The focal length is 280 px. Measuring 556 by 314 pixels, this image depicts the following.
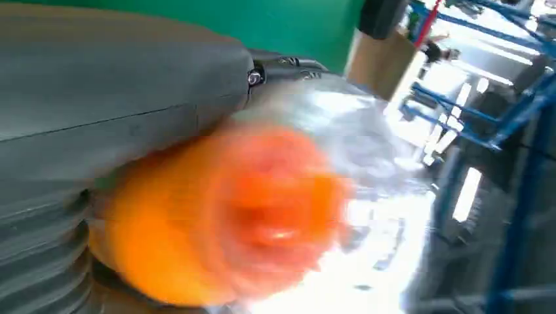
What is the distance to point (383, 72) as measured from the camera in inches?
31.76

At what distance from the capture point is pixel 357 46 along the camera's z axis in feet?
2.734

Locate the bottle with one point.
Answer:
(230, 216)
